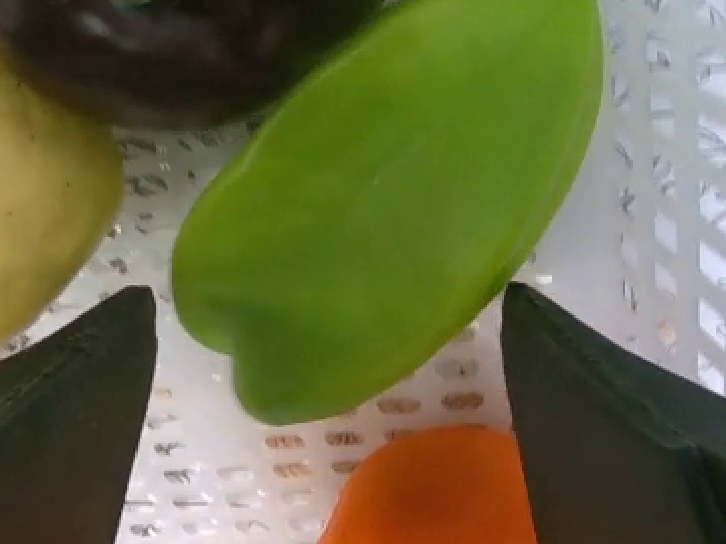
Input: Work out how far pixel (338, 247) is from the camera's viewpoint.
Output: 13.1 centimetres
Input: Give me the depth of pixel (126, 114).
Output: 11.1 centimetres
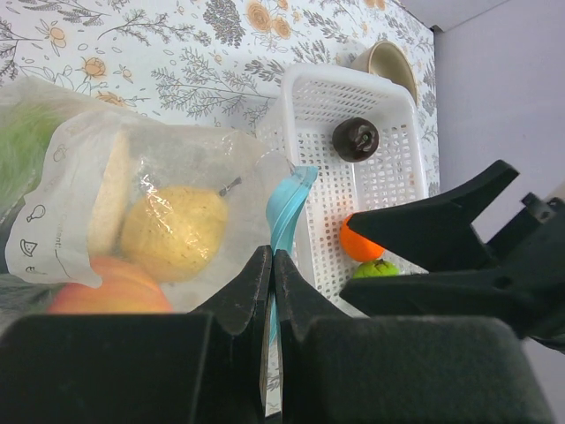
Input: Work out how far pixel (450, 71) is from the camera's viewpoint.
Output: 81.2 centimetres
Input: Give me the depth of pixel (545, 147).
Output: 66.7 centimetres
